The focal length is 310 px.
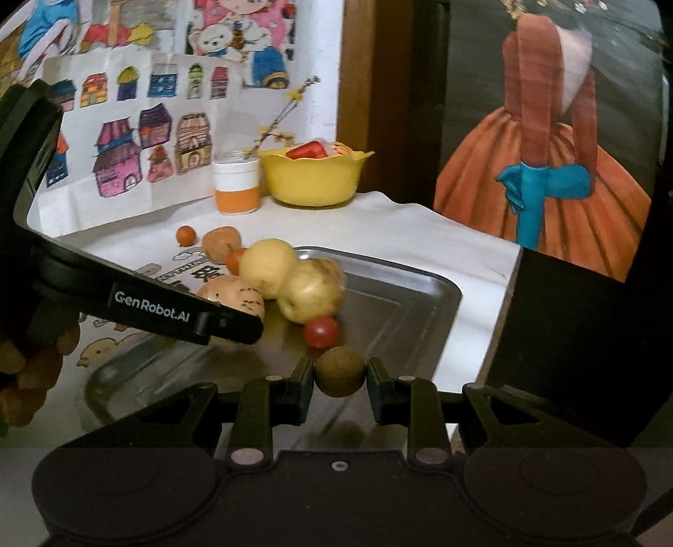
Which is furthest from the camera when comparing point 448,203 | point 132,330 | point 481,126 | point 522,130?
point 448,203

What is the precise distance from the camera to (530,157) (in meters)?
0.607

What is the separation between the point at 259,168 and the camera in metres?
0.498

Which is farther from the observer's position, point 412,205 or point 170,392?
point 412,205

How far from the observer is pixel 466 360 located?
0.224 m

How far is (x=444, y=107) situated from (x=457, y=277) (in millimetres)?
569

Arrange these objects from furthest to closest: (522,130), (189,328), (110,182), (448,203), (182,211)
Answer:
(448,203) > (522,130) > (182,211) > (110,182) > (189,328)

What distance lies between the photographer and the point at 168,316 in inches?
4.28

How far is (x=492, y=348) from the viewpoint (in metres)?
0.240

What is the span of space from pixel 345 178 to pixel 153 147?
0.319 metres

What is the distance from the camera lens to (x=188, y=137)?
16.64 inches

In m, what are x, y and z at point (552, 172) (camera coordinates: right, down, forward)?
(0.512, -0.282, 0.590)

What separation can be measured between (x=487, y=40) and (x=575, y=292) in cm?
68.3

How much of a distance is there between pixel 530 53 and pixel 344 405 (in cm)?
83.0

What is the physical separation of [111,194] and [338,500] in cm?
47.6

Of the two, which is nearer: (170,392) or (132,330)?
(170,392)

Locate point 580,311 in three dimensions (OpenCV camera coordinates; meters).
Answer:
(0.654, 0.057, 0.670)

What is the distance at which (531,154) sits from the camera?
0.604 metres

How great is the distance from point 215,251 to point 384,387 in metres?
0.280

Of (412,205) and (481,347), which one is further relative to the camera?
(412,205)

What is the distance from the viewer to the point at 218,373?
201 mm

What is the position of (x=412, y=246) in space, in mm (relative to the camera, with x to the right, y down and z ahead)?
(100, -60, 422)

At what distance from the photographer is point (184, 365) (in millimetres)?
203
